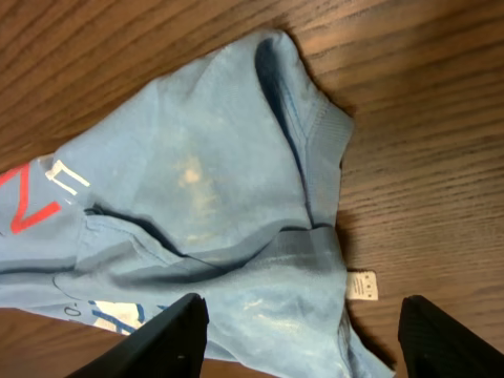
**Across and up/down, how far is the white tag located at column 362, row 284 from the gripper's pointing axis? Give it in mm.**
The sideways and vertical offset from the gripper's axis to the white tag located at column 362, row 284 is 38 millimetres to the right and 75 millimetres down.

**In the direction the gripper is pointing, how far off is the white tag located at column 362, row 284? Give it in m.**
About 0.100 metres along the axis.

